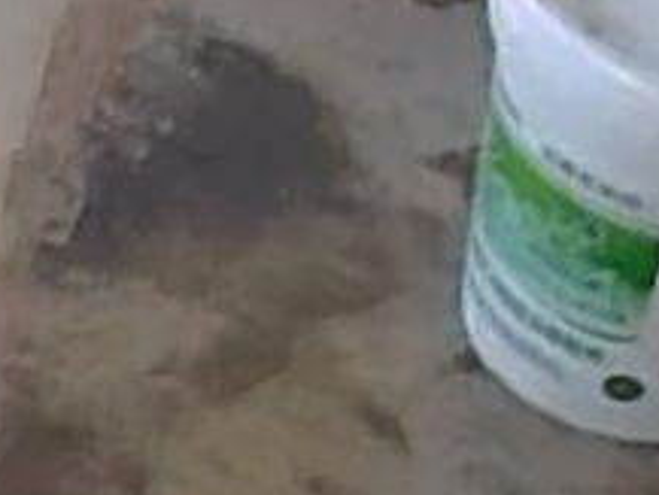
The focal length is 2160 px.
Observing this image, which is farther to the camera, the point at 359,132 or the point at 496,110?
the point at 359,132

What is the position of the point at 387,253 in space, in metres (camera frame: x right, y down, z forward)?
(0.046, 0.005, 1.741)

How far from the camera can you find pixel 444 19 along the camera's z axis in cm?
187.7

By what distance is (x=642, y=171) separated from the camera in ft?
4.740

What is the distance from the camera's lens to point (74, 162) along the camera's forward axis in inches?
67.34

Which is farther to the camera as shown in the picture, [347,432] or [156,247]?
[156,247]

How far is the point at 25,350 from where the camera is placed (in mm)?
1514

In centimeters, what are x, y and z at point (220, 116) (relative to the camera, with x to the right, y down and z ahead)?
(-9.0, -10.8, 177.5)

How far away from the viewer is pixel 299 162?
178.7 cm

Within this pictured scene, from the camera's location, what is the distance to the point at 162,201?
1723 millimetres

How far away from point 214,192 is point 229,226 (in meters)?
0.030

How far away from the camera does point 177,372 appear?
5.114 ft

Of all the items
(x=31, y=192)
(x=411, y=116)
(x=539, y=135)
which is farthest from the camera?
(x=411, y=116)

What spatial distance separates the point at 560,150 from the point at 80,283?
1.201 feet

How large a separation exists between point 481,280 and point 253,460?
8.07 inches

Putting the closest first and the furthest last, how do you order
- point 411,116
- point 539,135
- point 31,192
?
point 539,135, point 31,192, point 411,116

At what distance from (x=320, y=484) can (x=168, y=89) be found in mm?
419

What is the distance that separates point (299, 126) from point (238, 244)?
0.443 ft

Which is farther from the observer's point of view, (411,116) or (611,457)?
(411,116)

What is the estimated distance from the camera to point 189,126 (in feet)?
5.760

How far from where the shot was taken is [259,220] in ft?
5.712

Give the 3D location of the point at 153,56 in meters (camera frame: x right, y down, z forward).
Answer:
(-0.148, -0.161, 1.803)

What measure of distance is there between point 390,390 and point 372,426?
0.035 m
